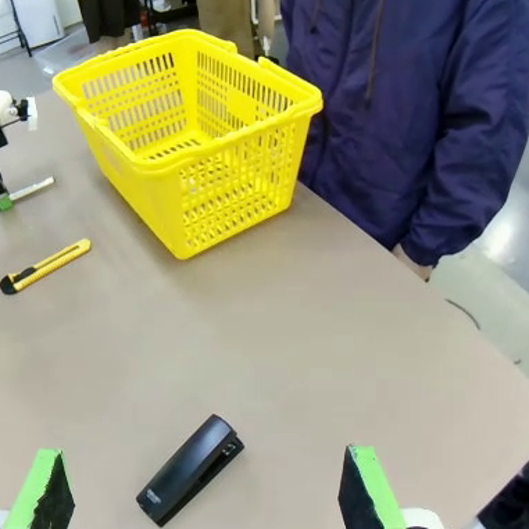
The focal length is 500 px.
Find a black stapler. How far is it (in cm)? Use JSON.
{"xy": [215, 443], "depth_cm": 45.5}
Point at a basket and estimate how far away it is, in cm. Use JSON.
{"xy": [193, 127], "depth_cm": 86.2}
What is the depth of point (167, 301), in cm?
63.5
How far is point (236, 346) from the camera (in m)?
0.581
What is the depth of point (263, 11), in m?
2.376
